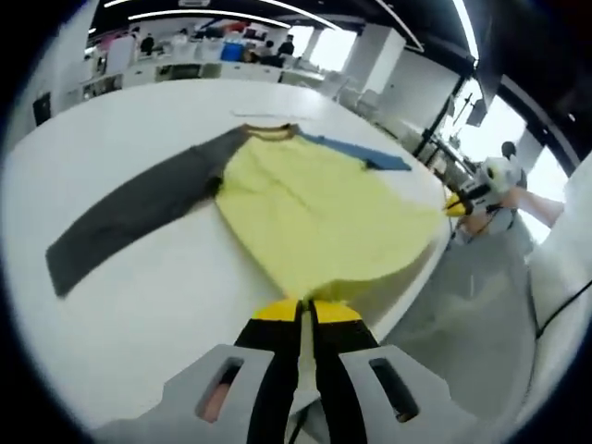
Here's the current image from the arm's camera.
> is the camera less than 110 cm away from the collar seen at (274, 132)
Yep.
> Going by depth from the camera, is the long-sleeved shirt seen at (314, 217) the nearer one relative to the blue sleeve seen at (356, 153)?
Yep.
> I'd like the distance from the camera to the spot at pixel (197, 147). Measure in cm.
30.8 cm.
